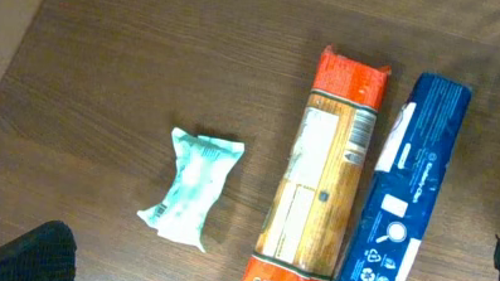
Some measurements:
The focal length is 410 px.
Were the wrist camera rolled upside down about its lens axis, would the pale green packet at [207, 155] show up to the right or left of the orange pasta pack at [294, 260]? right
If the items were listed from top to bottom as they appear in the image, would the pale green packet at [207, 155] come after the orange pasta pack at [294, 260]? no
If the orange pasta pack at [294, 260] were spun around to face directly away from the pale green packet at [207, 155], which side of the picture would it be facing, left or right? right
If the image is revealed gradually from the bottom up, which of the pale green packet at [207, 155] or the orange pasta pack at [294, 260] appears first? the orange pasta pack
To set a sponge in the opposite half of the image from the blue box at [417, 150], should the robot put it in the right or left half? left
